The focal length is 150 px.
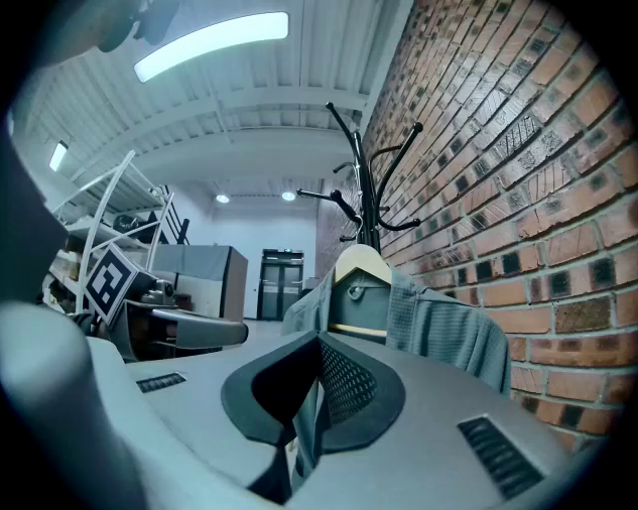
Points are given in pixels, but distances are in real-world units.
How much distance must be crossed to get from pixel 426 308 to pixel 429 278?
1.238 feet

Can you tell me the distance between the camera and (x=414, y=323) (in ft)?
0.573

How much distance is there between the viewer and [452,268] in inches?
14.29

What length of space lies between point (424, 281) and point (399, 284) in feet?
1.286

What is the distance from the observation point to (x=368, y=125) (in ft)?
3.345

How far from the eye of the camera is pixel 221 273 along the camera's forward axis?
2284mm

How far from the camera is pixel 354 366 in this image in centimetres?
6.8

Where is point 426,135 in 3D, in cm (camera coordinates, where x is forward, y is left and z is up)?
(42.6, -42.2, 46.5)

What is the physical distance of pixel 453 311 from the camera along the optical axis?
0.142 metres

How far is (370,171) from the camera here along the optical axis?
0.397m

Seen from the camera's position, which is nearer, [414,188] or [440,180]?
[440,180]

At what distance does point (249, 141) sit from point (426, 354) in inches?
87.91

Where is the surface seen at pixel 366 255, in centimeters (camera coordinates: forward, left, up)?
(26.9, -8.6, -0.1)

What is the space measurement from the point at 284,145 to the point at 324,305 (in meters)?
1.893

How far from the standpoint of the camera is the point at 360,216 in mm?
343

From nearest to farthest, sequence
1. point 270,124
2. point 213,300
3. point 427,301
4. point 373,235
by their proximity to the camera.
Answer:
point 427,301, point 373,235, point 270,124, point 213,300

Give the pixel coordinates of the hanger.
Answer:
(359,257)

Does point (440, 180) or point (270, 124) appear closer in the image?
point (440, 180)
